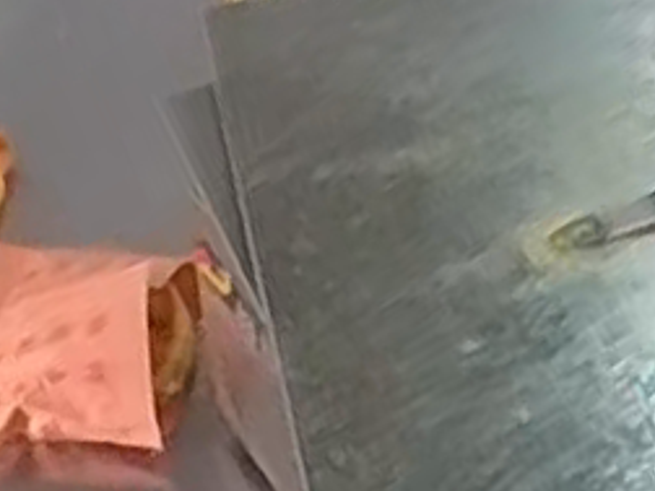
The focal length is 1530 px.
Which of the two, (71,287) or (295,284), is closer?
(295,284)

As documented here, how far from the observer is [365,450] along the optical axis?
0.48 m

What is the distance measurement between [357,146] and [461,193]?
0.04 metres

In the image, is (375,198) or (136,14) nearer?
(375,198)

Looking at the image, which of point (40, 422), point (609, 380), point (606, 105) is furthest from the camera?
point (40, 422)

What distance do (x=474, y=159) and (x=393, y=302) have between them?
2.48 inches

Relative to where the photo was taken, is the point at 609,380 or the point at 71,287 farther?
the point at 71,287

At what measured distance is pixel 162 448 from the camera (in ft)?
2.32

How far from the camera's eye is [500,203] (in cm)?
52.3

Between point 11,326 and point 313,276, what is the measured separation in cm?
26.3

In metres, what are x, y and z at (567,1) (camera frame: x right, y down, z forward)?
(0.087, -0.089, 0.568)

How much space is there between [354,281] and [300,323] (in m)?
0.02

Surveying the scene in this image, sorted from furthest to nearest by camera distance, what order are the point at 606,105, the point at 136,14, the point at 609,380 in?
1. the point at 136,14
2. the point at 606,105
3. the point at 609,380

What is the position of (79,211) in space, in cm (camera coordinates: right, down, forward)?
(-13.4, -1.8, 81.8)

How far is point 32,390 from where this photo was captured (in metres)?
0.69

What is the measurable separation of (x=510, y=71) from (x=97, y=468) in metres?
0.29

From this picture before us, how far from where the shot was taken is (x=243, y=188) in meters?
0.53

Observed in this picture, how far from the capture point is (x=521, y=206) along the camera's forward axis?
524 mm

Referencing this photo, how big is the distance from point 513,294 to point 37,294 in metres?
0.31

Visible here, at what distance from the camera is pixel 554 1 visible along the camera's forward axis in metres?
0.57

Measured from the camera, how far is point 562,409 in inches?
19.01

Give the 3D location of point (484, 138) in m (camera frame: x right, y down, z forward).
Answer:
(0.054, -0.037, 0.537)

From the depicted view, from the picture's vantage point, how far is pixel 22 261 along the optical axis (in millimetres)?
764
